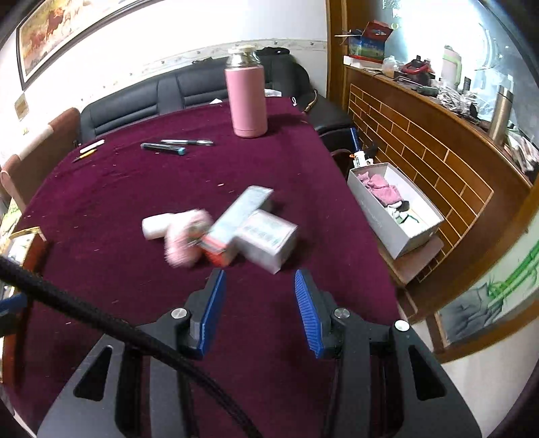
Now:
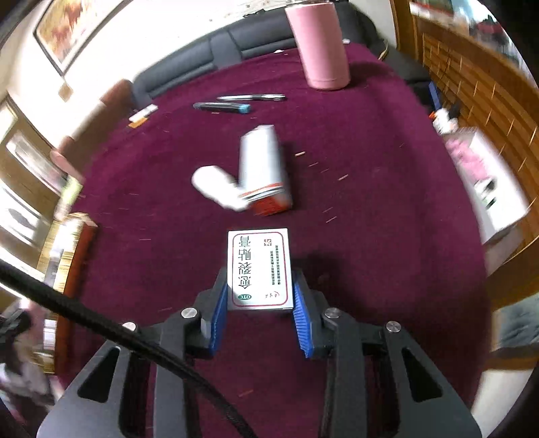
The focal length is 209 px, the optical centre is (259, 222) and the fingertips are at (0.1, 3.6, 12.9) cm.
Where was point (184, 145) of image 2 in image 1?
[130, 178]
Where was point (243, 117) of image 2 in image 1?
[180, 157]
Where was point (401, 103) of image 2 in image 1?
[307, 148]
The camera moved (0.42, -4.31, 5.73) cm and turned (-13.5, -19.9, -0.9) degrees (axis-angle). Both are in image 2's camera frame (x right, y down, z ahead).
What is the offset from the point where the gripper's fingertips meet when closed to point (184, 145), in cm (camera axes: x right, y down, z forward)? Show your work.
Match in image 1: (130, 178)
Lens distortion: too large to triangulate
Depth ≈ 30.1 cm
Right of the camera ≈ -11.8 cm
Down from the camera ≈ -12.1 cm
Offset = (right, down, depth) - fingertips = (-11.8, -12.1, 30.1) - (0.1, 3.6, 12.9) = (-11.9, -15.7, 17.2) cm
Between the fingers? no
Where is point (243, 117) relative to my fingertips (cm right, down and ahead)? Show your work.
Match in image 1: (180, 157)
Lens distortion: too large to triangulate
Depth ≈ 28.2 cm
Right of the camera ≈ -2.3 cm
Down from the camera ≈ -15.6 cm
Offset = (right, down, depth) - fingertips = (-2.3, -15.6, 28.2) - (0.1, 3.6, 12.9) = (-2.4, -19.2, 15.3) cm
Between the fingers? no
